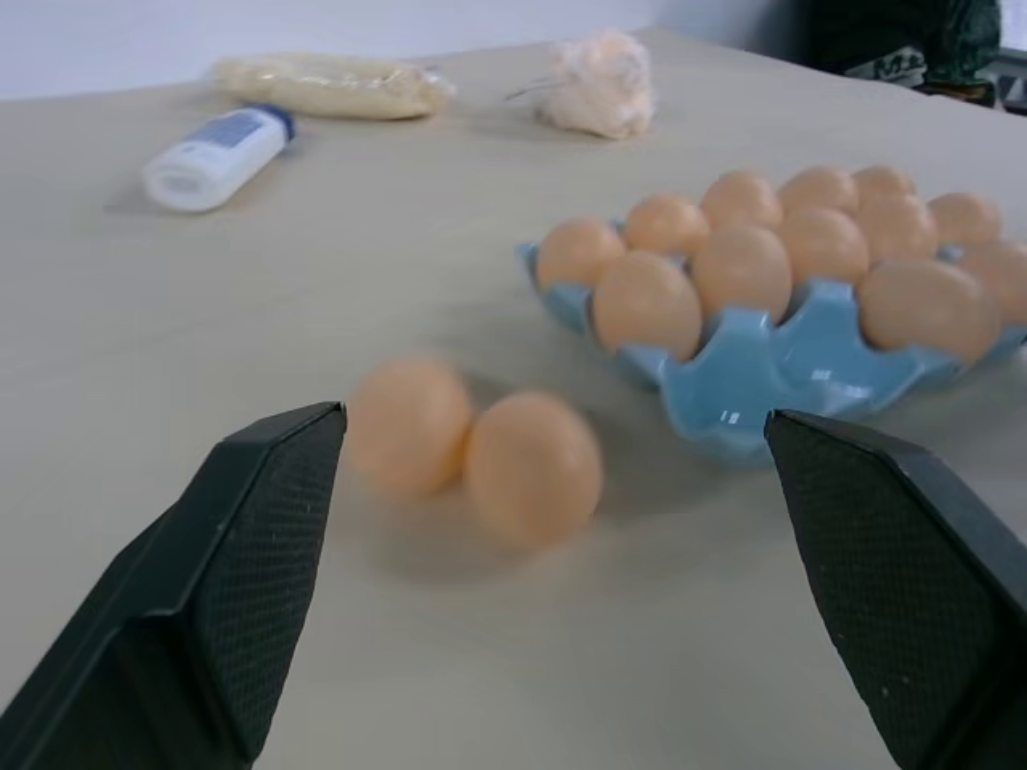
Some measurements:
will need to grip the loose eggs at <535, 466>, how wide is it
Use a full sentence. The estimated width of the loose eggs at <535, 466> is 3.8 cm.
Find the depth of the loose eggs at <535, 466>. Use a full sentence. The loose eggs at <535, 466> sits 16.6 cm from the camera.
